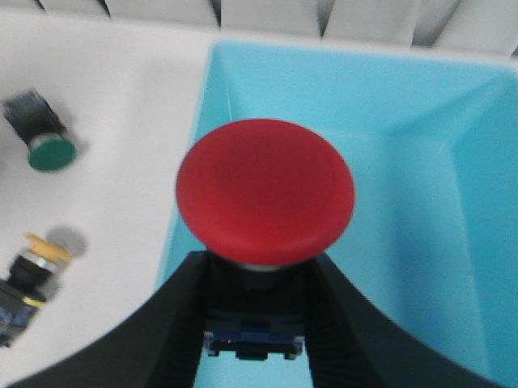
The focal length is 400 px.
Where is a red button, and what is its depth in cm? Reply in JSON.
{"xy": [265, 189], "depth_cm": 8.0}
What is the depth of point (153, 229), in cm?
34.6
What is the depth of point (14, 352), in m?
0.30
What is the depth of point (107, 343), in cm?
6.9
